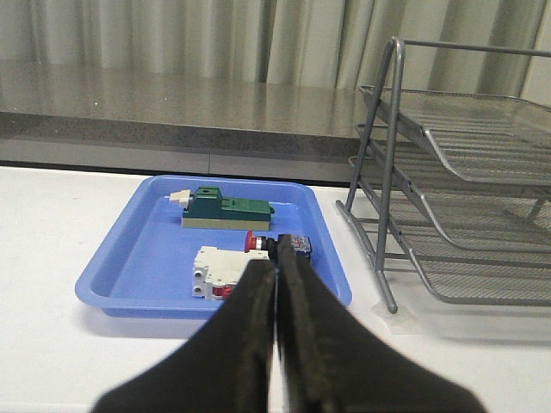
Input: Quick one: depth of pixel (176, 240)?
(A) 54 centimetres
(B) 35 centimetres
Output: (A)
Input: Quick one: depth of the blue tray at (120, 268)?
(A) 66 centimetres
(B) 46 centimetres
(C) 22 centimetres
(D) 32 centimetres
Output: (B)
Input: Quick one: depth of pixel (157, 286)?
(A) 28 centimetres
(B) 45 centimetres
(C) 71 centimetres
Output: (B)
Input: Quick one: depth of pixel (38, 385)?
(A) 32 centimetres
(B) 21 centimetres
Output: (A)
